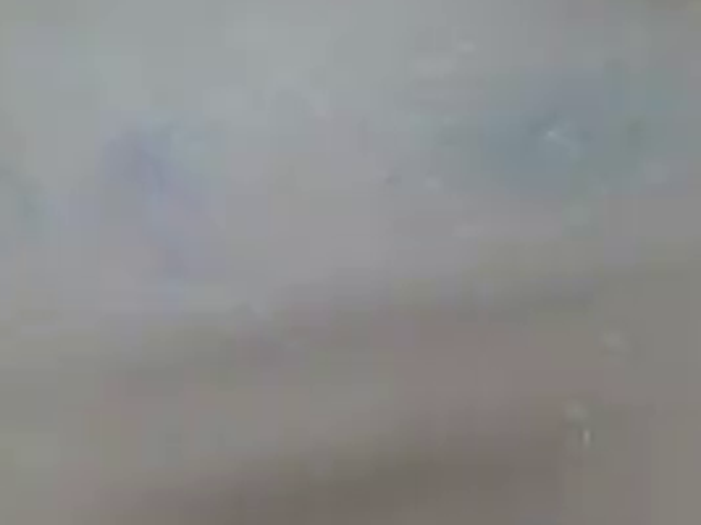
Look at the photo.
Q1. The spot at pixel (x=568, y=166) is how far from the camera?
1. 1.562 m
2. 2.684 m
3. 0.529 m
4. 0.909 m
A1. 3

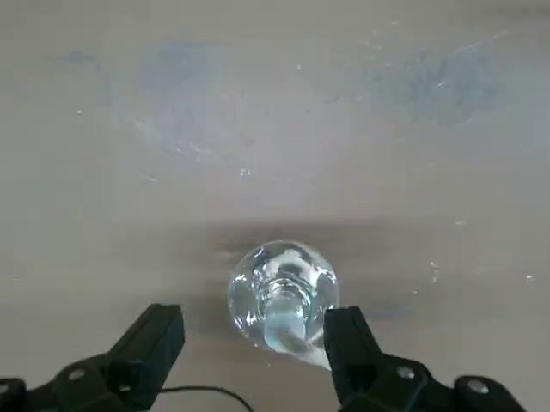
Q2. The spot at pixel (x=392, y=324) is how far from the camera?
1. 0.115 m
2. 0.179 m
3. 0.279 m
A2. 3

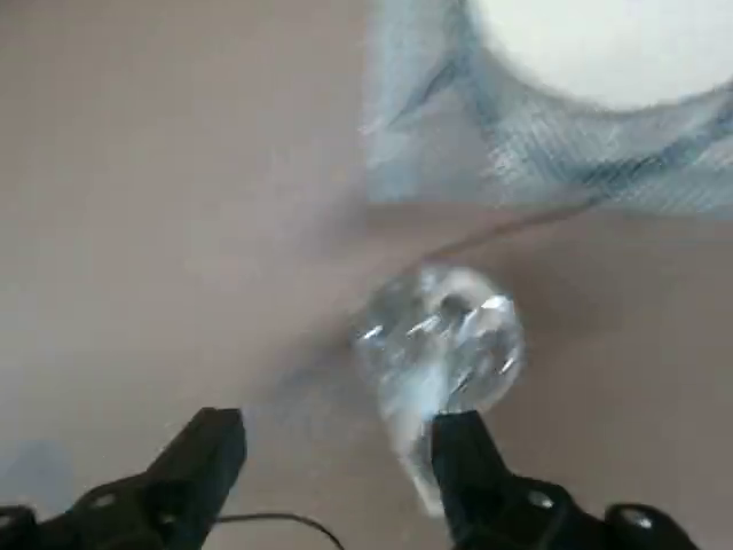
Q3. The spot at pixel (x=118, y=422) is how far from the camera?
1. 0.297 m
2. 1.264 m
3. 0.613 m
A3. 1

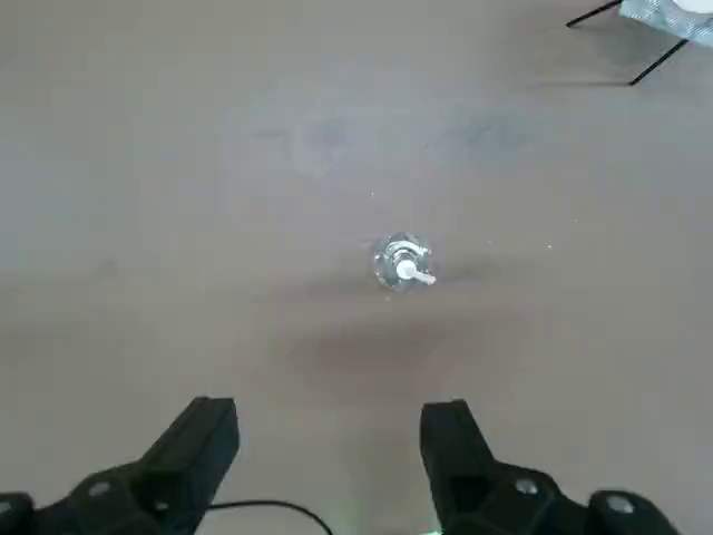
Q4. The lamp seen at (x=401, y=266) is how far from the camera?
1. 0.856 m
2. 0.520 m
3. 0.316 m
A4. 2

